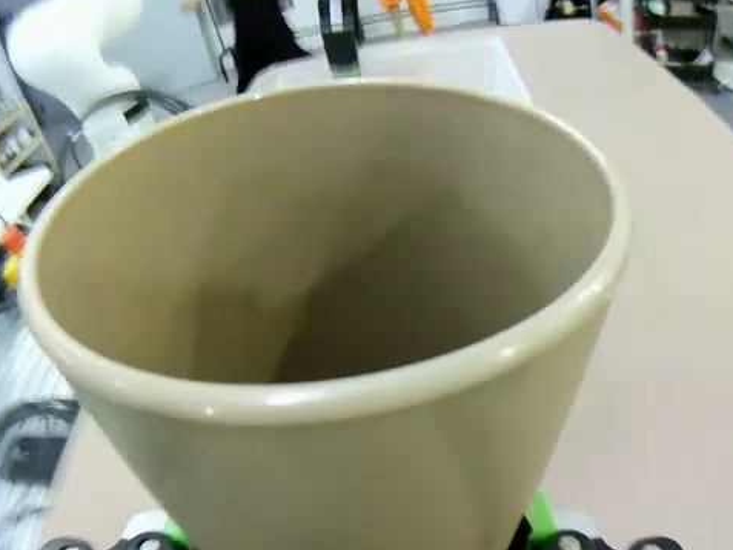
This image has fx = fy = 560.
> I'm trying to tell which is farther from the camera, the spot at pixel (672, 13) or the spot at pixel (632, 383).
A. the spot at pixel (632, 383)
B. the spot at pixel (672, 13)
B.
> Does the spot at pixel (163, 180) lie farther from the camera than the spot at pixel (265, 286)?
A. Yes
B. No
B.
> Say the depth of the spot at pixel (228, 48).
A. 6198 mm
B. 3876 mm
B.
> Please verify whether the lens is less than 4000 mm from the spot at pixel (689, 66).
A. Yes
B. No
A.
> what is distance of the spot at pixel (577, 543) to the camera
A. 47 mm
B. 93 mm
B.
> How far are the spot at pixel (632, 383) and the spot at pixel (672, 13) from each other?
A. 2788 mm
B. 1401 mm
A.
> How far apart, point to point, are the spot at pixel (689, 66) and the spot at pixel (163, 180)?
A. 1440 mm
B. 3013 mm
B.
